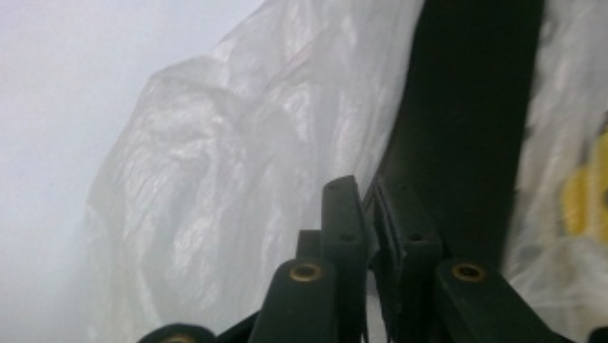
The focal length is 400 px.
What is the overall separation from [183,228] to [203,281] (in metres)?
0.028

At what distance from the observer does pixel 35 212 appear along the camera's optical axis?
19.7 centimetres

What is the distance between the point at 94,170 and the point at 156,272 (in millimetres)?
66

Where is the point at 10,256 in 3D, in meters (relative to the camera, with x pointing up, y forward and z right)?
(-0.039, 0.188, -0.135)

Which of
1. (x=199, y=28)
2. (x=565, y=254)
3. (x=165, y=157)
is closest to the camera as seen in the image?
(x=565, y=254)

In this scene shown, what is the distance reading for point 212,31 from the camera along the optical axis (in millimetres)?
245

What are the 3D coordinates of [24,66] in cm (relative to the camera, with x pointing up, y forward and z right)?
(6.1, 24.1, -16.2)

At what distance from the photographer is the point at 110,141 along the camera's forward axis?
8.41 inches

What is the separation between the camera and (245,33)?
0.795 feet

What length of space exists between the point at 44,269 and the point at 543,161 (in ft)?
0.750

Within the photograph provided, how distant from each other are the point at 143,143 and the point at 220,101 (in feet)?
0.151

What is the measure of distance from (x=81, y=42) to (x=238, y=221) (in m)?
0.155

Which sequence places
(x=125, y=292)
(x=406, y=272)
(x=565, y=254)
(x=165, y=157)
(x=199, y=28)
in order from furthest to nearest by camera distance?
1. (x=199, y=28)
2. (x=165, y=157)
3. (x=125, y=292)
4. (x=565, y=254)
5. (x=406, y=272)

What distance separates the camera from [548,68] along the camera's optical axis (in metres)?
0.186

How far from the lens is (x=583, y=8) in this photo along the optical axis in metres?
0.195

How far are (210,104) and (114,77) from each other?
0.060 m

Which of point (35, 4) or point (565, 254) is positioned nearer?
point (565, 254)

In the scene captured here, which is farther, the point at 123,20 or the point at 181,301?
the point at 123,20

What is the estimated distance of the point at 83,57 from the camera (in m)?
0.242

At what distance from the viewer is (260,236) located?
184 millimetres

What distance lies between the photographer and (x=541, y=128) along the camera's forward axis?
6.88 inches

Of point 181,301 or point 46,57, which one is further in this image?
point 46,57

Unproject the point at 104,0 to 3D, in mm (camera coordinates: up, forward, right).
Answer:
(109, 263, -126)
